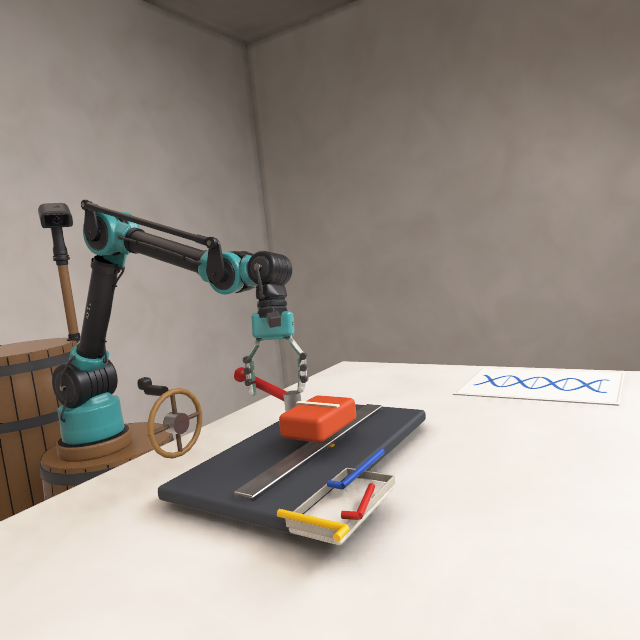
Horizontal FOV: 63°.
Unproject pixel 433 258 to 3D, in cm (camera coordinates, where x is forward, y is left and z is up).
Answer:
(375.0, -82.4, 44.7)

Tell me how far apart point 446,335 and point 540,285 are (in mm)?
739

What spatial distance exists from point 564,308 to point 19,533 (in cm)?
328.5

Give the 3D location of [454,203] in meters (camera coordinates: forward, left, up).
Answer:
(3.604, -0.939, 0.813)

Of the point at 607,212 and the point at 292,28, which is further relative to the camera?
the point at 292,28

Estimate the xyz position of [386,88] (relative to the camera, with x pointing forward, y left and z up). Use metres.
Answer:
(3.727, -0.480, 1.671)

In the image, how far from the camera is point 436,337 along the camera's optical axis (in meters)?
3.838

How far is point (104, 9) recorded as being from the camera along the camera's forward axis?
10.476 ft

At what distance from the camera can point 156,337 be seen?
3493 millimetres

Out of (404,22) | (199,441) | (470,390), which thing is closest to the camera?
(199,441)

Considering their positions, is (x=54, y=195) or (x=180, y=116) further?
(x=180, y=116)

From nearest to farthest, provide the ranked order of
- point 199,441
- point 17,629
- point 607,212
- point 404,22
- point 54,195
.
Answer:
1. point 17,629
2. point 199,441
3. point 54,195
4. point 607,212
5. point 404,22

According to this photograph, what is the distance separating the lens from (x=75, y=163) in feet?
9.899

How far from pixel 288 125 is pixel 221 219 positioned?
3.175 ft

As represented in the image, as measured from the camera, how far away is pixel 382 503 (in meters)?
0.782

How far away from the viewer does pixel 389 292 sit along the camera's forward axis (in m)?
3.981

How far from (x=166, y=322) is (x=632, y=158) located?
10.133 ft

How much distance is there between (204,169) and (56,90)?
3.807 ft

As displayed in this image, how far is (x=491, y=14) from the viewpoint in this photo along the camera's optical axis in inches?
129.23

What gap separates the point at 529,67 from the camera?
126.69 inches

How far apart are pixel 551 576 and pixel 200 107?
395.7 centimetres

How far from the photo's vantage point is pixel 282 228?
441.5cm

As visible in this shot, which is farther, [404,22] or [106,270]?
[404,22]
